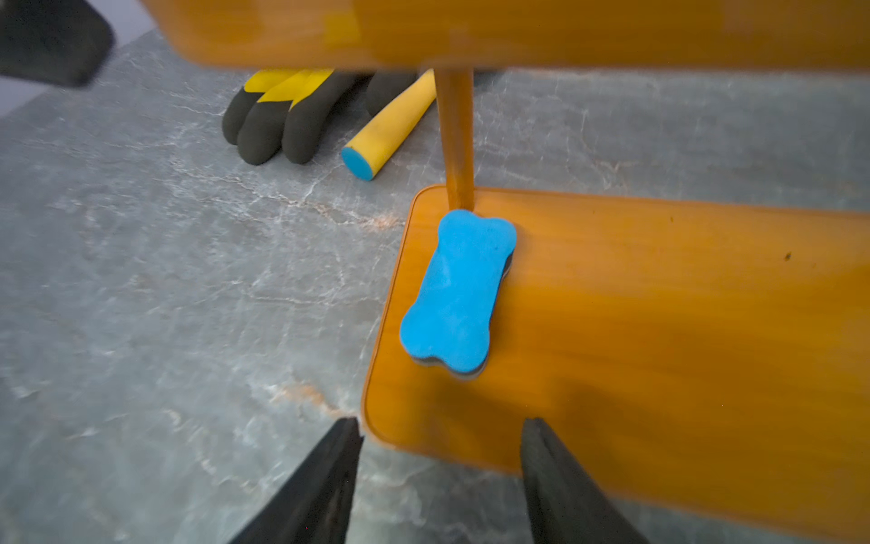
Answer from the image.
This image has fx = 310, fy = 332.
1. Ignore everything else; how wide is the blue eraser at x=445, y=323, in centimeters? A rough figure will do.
The blue eraser at x=445, y=323: about 3 centimeters.
